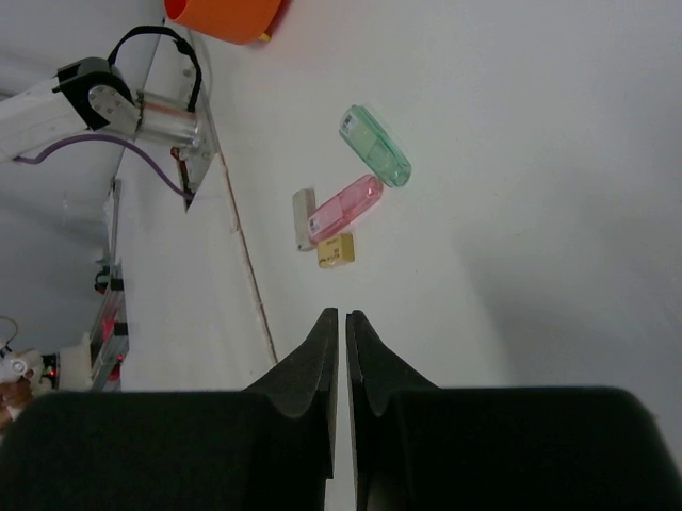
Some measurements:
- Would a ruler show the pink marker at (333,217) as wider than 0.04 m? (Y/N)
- N
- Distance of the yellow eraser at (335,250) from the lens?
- I'd say 0.33 m.
